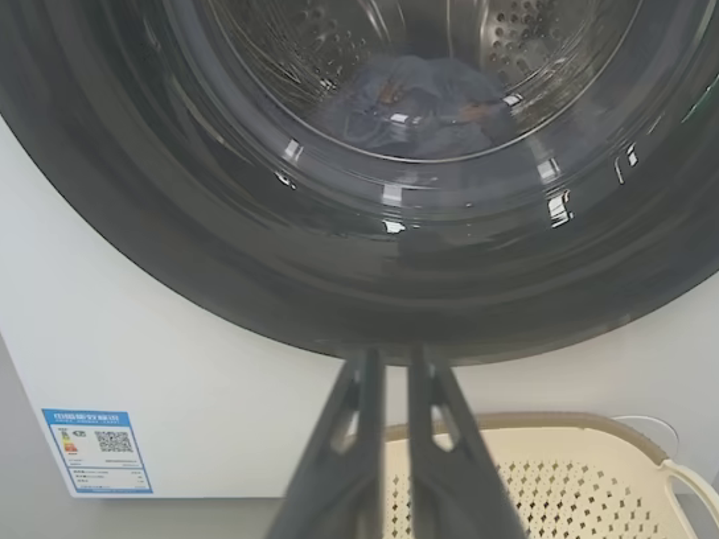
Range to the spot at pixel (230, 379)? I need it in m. That's 0.487 m.
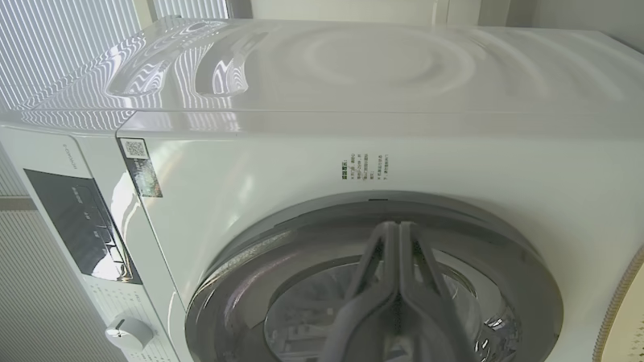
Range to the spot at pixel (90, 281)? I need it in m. That's 0.514 m.
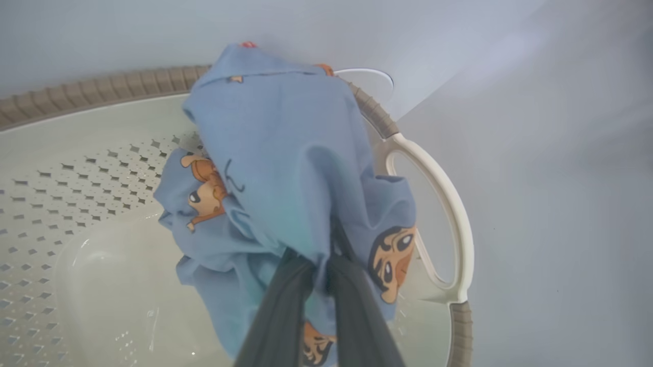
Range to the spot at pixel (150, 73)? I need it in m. That's 0.110 m.
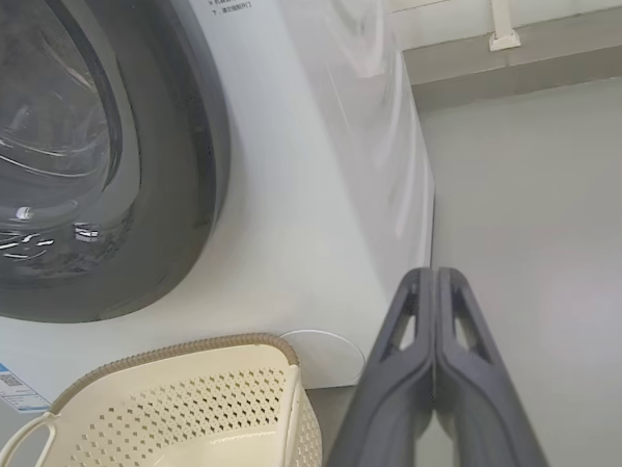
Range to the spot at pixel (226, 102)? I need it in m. That's 0.395 m.
